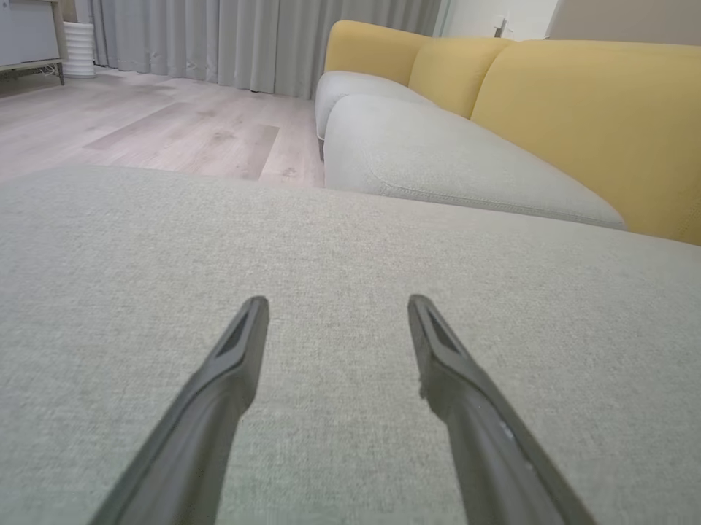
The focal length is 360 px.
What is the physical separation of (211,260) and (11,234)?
0.151 m

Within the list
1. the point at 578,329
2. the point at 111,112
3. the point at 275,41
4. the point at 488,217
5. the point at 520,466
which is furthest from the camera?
the point at 275,41

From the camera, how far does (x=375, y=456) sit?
15.6cm

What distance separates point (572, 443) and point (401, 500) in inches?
3.89

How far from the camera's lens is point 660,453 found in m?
0.183

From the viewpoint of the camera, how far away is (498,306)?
0.260 meters

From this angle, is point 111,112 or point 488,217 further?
point 111,112

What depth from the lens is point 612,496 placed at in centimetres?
16.2

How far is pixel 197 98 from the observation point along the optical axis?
261.7 centimetres

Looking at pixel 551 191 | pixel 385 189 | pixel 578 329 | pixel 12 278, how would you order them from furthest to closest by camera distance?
pixel 551 191 > pixel 385 189 > pixel 578 329 > pixel 12 278

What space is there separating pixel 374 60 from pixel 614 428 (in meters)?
2.838

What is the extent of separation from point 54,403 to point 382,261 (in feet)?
0.714

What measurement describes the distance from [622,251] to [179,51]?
3.777m

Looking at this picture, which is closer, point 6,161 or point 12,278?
point 12,278

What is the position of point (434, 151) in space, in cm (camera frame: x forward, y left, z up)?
(77.1, -17.6, 23.4)

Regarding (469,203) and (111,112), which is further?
(111,112)

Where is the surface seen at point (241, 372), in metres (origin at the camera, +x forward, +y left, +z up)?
(0.077, 0.024, -0.024)

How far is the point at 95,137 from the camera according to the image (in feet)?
5.024

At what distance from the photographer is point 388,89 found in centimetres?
179.0

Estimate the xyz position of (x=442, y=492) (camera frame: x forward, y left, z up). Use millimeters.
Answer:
(149, -39, -99)

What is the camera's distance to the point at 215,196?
1.150 ft

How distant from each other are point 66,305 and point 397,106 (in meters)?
1.244

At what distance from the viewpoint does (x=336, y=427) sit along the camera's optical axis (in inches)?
6.42
